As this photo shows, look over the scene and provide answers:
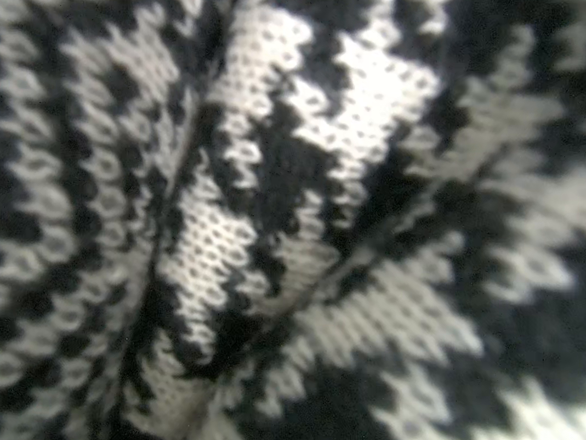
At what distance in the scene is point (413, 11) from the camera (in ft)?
0.17

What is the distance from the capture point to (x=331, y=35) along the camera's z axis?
0.171 feet

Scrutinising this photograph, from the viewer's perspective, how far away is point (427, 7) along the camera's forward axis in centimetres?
5.3

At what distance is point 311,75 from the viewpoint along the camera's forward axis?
2.05 inches

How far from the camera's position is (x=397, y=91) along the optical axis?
5.3cm

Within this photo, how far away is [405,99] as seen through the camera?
53mm
